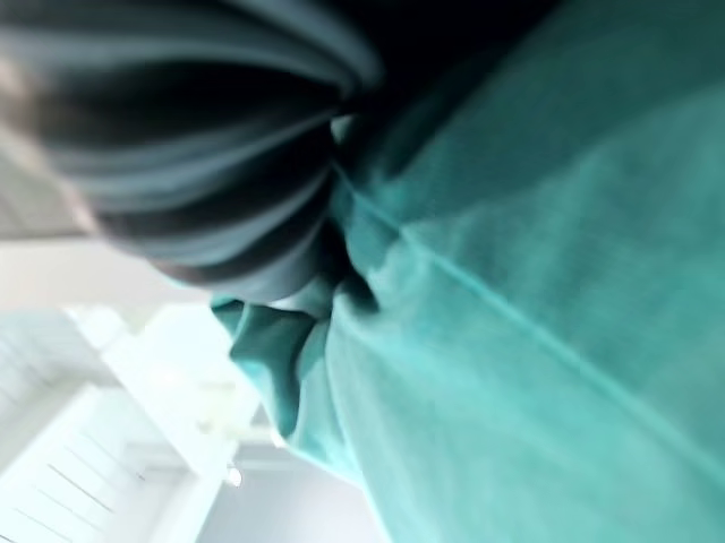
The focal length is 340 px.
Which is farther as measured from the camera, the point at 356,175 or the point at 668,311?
the point at 356,175

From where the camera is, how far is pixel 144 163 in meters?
0.058

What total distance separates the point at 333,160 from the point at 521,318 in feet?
0.172

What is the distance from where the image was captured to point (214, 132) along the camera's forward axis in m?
0.057

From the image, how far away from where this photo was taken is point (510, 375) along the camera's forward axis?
0.062 m

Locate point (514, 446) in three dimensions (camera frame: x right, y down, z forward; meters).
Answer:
(0.031, 0.031, 0.066)

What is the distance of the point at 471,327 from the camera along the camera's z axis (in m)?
0.066

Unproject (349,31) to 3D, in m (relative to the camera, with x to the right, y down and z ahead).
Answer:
(-0.001, -0.041, 0.055)

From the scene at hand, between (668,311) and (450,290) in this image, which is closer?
(668,311)

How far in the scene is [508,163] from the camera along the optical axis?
60 mm

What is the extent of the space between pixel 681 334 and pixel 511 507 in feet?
0.162

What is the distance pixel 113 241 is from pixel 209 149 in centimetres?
3.3

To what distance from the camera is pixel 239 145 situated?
2.39 inches

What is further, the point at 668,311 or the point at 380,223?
the point at 380,223

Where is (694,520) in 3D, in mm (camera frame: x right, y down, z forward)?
(60, 41, 58)

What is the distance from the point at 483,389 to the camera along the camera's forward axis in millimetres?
67

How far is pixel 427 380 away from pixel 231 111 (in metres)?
0.065

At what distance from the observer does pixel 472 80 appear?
7.6 cm

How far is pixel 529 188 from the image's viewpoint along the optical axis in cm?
5.8

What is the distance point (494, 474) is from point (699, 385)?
0.128ft

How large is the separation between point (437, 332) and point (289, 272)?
43 millimetres
